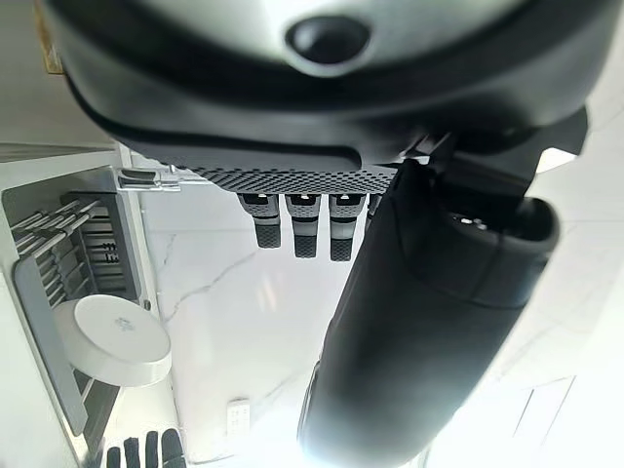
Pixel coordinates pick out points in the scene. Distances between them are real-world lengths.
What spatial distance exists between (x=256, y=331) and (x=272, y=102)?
2.827 feet

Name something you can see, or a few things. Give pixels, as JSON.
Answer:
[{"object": "dish", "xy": [110, 339]}]

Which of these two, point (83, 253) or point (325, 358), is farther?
point (83, 253)

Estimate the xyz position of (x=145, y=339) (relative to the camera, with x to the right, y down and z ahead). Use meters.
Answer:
(-0.273, 0.142, 0.451)

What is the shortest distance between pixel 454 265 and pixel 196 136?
2.25 inches

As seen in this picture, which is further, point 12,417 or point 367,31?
point 12,417

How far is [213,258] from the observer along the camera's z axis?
0.743 metres

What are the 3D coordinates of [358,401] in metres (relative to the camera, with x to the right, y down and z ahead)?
(0.009, 0.040, 0.076)

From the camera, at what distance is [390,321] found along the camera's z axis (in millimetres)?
64

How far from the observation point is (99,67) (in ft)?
0.158

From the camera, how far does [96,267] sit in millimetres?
530

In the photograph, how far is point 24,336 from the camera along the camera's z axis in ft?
0.762

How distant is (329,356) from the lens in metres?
0.079

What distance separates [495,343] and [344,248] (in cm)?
14.4

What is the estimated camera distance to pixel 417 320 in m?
0.062

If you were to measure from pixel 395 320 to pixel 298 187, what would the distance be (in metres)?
0.071

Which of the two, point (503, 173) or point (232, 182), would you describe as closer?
point (503, 173)

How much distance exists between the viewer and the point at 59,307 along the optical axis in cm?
40.9
